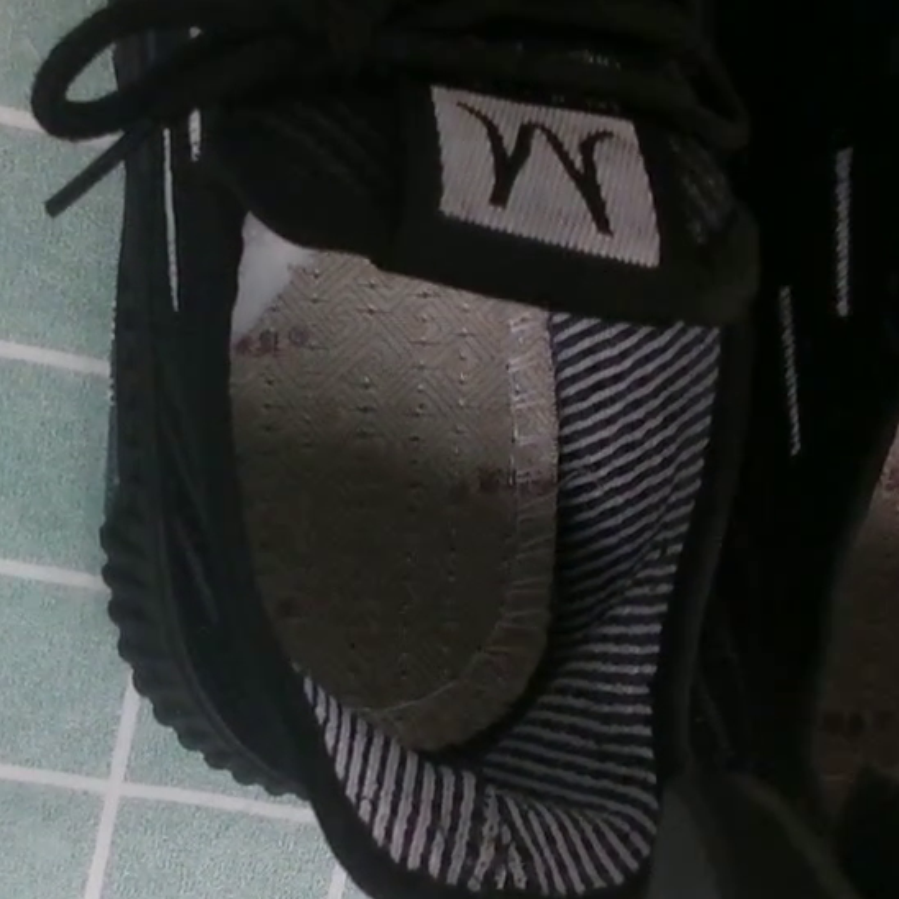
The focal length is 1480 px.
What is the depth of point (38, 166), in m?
0.264
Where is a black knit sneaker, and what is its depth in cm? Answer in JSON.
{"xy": [415, 109], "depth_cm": 16.1}
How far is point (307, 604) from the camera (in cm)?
25.0
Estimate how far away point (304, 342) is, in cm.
24.3
